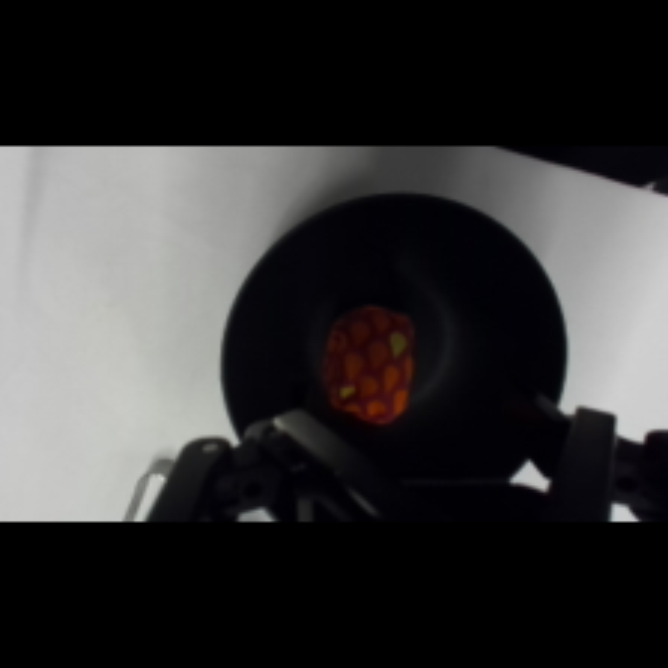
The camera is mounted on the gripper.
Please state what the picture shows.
The picture shows a red and orange patterned object inside a round black bowl, with black gripper parts at the lower edge.

Would the black linkage at pixel (x=299, y=463) be more than 20 cm from the camera in this shot?
no

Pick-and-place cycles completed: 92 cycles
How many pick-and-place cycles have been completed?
A total of 92 cycles have been completed.

Quick one: depth of the black bowl at pixel (x=269, y=320), in cm? No need to be exact.
20 cm.

How far back from the lens is point (x=574, y=344), in cm? No need to be exact.
About 25 cm.

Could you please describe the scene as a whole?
A round, dark bowl rests on a pale surface and holds a red object with an orange, scale-like pattern and small yellowish patches. Black mechanical gripper parts extend into view from the bottom. Black bands border the image above and below.

How far off is point (x=40, y=228) from whoever took this picture, in cm? No need to be exact.
Its depth is about 21 cm.

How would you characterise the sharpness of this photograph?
Somewhat blurry and low in detail.

